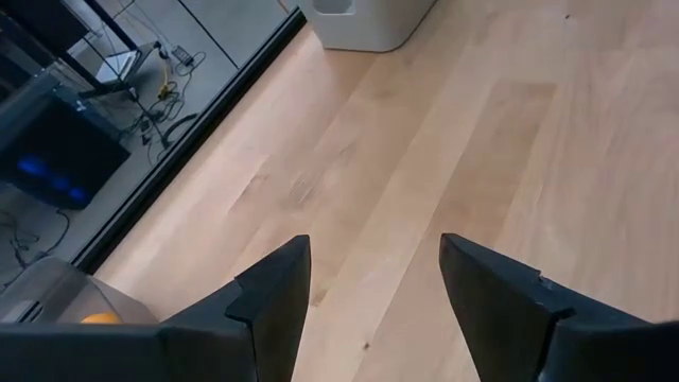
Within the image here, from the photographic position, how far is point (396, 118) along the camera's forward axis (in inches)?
13.10

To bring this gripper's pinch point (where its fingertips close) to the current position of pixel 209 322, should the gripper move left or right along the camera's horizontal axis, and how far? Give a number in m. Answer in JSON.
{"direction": "left", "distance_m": 0.032}

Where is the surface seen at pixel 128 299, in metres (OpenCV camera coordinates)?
(-0.183, 0.090, 0.293)

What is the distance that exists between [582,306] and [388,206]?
0.711 ft

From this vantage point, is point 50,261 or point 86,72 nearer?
point 50,261

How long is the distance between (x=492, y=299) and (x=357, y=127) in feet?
0.93

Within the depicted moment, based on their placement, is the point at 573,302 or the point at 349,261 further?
the point at 349,261

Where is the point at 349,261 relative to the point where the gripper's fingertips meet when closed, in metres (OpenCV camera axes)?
(-0.005, 0.032, 0.153)

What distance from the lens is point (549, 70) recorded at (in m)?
0.30

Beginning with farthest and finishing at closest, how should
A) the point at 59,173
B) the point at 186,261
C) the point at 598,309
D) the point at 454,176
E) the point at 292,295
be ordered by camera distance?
the point at 59,173, the point at 186,261, the point at 454,176, the point at 292,295, the point at 598,309

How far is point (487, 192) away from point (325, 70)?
0.26 metres

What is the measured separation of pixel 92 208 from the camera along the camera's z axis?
2026mm

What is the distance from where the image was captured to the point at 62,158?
80.77 inches

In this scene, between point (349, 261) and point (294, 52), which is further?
point (294, 52)

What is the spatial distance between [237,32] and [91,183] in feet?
4.99

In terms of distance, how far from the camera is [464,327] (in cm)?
8.9

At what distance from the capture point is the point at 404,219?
26.7 centimetres

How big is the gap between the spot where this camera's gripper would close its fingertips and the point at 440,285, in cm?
13.9

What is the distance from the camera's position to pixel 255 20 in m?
2.71

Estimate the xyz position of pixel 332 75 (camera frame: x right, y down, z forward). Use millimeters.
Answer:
(-12, -142, 408)

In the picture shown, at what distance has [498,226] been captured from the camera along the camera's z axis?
239 mm

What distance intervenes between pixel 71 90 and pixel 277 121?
2.63 meters

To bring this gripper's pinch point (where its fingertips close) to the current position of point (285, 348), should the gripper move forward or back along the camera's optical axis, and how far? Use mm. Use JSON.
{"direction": "back", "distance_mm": 27}

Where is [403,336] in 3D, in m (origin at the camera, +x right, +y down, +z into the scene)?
(0.039, 0.091, 0.219)

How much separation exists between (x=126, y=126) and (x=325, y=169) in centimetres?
263.5

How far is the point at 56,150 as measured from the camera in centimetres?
202.8

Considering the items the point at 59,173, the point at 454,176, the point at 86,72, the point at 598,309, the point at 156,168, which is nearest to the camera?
the point at 598,309
